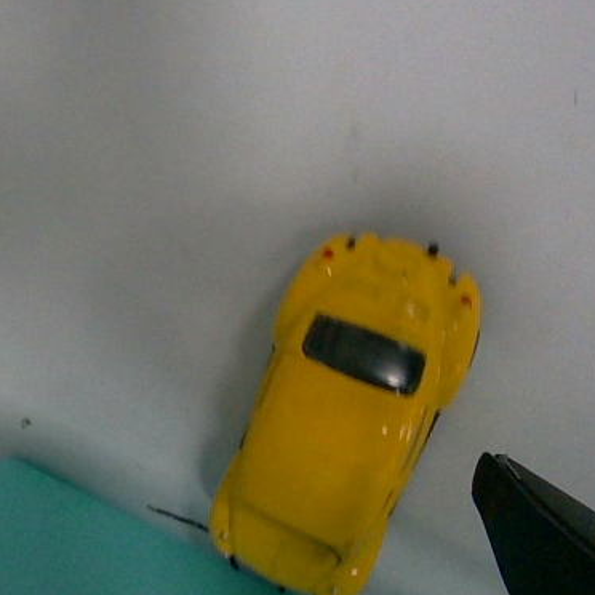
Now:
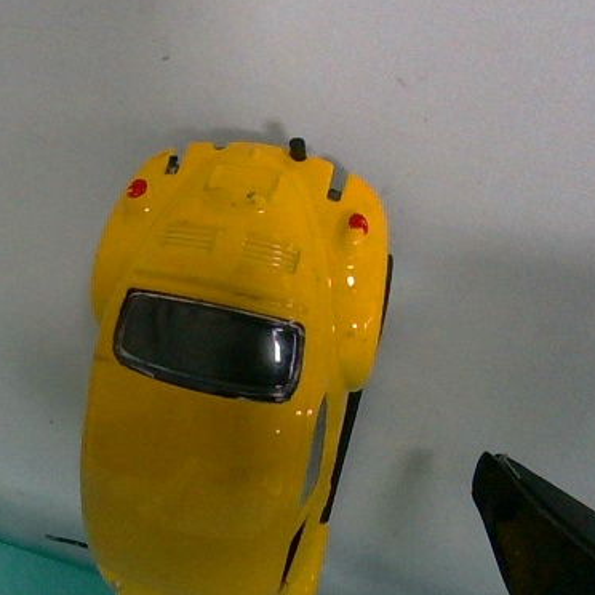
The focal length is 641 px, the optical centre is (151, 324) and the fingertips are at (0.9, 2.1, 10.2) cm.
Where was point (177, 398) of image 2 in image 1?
[340, 384]
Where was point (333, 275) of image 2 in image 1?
[446, 330]
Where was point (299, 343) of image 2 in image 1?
[422, 365]
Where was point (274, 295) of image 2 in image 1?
[412, 332]
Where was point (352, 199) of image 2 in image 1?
[463, 286]
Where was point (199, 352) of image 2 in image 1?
[357, 358]
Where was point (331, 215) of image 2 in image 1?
[449, 293]
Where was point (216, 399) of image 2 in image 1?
[365, 388]
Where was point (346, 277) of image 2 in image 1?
[453, 333]
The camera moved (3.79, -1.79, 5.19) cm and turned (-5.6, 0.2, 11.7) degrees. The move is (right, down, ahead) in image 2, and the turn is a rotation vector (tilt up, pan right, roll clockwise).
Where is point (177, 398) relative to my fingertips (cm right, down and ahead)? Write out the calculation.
Match in image 1: (340, 384)
Lens distortion: small
With the camera's turn undone = (340, 384) rotated by (5.6, -0.2, -11.7) degrees = (339, 282)
Disparity in x = 339 - 177 = 162 px
Pixels from centre = 339 - 151 = 188 px
Depth = (focal length * move right - pixels from centre * move ahead) / disparity = (641 * 3.79 - 188 * 5.19) / 162 = (2429.39 - 975.72) / 162 = 1453.67 / 162 = 9.0 cm
Right of the camera = (x - centre x) * depth / focal length = (177 - 151) * 9.0 / 641 = 0.4 cm
Down from the camera = (y - centre y) * depth / focal length = (398 - 324) * 9.0 / 641 = 1.0 cm
From the fingertips = (right, down, depth) - fingertips = (0.4, 1.0, 9.0) - (0.9, 2.1, 10.2) = (-0.5, -1.1, -1.2) cm
Would closing now pinch that exact spot? maybe
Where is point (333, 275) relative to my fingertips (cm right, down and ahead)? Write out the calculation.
Match in image 1: (446, 330)
Lens distortion: small
With the camera's turn undone = (446, 330) rotated by (5.6, -0.2, -11.7) degrees = (434, 207)
Disparity in x = 434 - 333 = 101 px
Pixels from centre = 434 - 151 = 283 px
Depth = (focal length * move right - pixels from centre * move ahead) / disparity = (641 * 3.79 - 283 * 5.19) / 101 = (2429.39 - 1468.77) / 101 = 960.62 / 101 = 9.5 cm
Right of the camera = (x - centre x) * depth / focal length = (333 - 151) * 9.5 / 641 = 2.7 cm
Down from the camera = (y - centre y) * depth / focal length = (275 - 324) * 9.5 / 641 = -0.7 cm
From the fingertips = (right, down, depth) - fingertips = (2.7, -0.7, 9.5) - (0.9, 2.1, 10.2) = (1.8, -2.8, -0.7) cm
Would closing now pinch that exact spot? no
